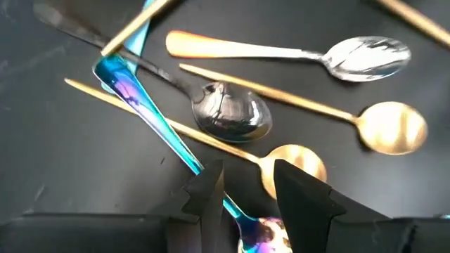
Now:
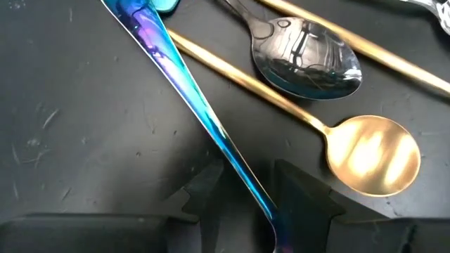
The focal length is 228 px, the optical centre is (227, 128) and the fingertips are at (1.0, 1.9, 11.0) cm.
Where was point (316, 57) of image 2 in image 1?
[231, 112]
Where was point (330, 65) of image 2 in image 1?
[242, 117]
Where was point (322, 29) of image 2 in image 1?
[233, 91]
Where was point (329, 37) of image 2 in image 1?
[240, 96]
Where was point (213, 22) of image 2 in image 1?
[162, 94]
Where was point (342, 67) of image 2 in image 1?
[249, 117]
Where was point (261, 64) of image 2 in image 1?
[201, 122]
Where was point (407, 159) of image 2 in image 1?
[316, 170]
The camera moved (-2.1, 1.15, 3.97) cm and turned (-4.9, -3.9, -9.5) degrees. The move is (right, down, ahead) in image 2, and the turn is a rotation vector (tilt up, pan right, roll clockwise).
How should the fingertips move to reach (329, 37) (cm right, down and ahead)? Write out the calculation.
Match in image 1: (240, 96)
Lens distortion: small
Without the rotation = (240, 96) rotated by (4.9, 3.9, 9.5) degrees = (263, 80)
Parallax in x = 263 - 329 = -66 px
Pixels from centre = 263 - 227 = 36 px
Depth = (focal length * move right - pixels from centre * move ahead) / parallax = (228 * (-2.1) - 36 * 3.97) / (-66) = (-478.8 - 142.92) / (-66) = -621.72 / (-66) = 9.4 cm
Right of the camera = (x - centre x) * depth / focal length = (329 - 227) * 9.4 / 228 = 4.2 cm
Down from the camera = (y - centre y) * depth / focal length = (37 - 128) * 9.4 / 228 = -3.8 cm
Offset = (right, down, depth) - fingertips = (4.2, -3.8, 9.4) - (1.0, 1.9, 11.0) = (3.2, -5.7, -1.6) cm
Would closing now pinch that exact spot? no
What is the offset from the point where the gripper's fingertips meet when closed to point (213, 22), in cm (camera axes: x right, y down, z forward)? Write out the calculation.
Match in image 1: (162, 94)
Lens distortion: small
Without the rotation = (162, 94) rotated by (4.9, 3.9, 9.5) degrees = (185, 65)
Parallax in y = 65 - 22 = 43 px
Pixels from centre = 65 - 128 = -63 px
Depth = (focal length * move down - pixels from centre * move ahead) / parallax = (228 * 1.15 - (-63) * 3.97) / 43 = (262.2 - (-250.11)) / 43 = 512.31 / 43 = 11.9 cm
Right of the camera = (x - centre x) * depth / focal length = (213 - 227) * 11.9 / 228 = -0.7 cm
Down from the camera = (y - centre y) * depth / focal length = (22 - 128) * 11.9 / 228 = -5.5 cm
Offset = (right, down, depth) - fingertips = (-0.7, -5.5, 11.9) - (1.0, 1.9, 11.0) = (-1.7, -7.4, 0.9) cm
Would closing now pinch that exact spot? no
